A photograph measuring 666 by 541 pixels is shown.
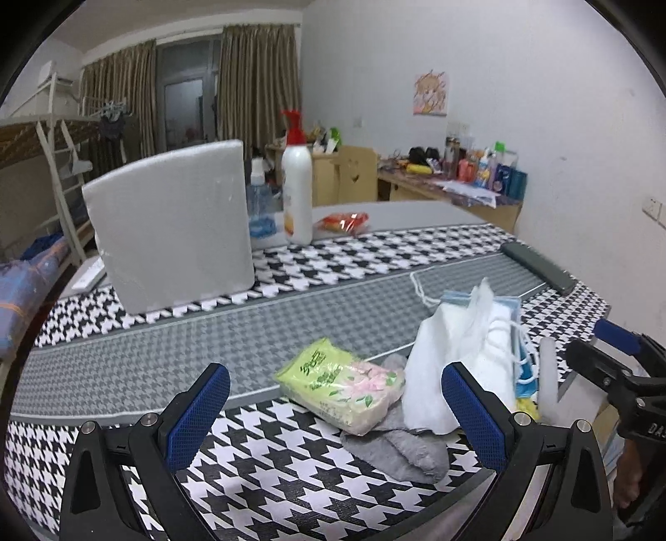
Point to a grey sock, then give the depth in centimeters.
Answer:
[400, 450], 12.8 centimeters

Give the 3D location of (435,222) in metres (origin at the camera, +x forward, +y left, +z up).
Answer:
(0.504, -0.213, 0.145)

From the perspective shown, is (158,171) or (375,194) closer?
(158,171)

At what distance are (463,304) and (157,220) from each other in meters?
0.302

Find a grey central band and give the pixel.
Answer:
[250,333]

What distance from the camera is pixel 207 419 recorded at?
8.0 centimetres

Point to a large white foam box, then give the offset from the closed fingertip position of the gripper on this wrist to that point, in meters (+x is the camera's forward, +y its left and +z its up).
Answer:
[171, 225], offset (0.073, 0.156, 0.097)

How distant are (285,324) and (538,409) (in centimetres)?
24.8

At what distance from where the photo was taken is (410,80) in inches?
50.07

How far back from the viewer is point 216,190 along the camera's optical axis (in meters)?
0.206

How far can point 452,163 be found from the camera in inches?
43.19

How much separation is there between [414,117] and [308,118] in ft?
7.029

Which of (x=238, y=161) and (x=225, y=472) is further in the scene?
(x=238, y=161)

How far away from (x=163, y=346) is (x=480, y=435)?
256 millimetres

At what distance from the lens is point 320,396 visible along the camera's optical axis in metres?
0.147

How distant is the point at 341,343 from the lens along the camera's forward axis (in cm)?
22.4

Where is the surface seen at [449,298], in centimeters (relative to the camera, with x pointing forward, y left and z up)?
(22.7, -10.9, -0.7)

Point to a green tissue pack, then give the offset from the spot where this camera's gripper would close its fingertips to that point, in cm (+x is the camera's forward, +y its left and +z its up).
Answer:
(341, 383), offset (2.6, -0.5, -2.5)

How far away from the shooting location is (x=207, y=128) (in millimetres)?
2806

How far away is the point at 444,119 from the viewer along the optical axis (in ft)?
3.896

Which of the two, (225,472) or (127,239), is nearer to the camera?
(225,472)
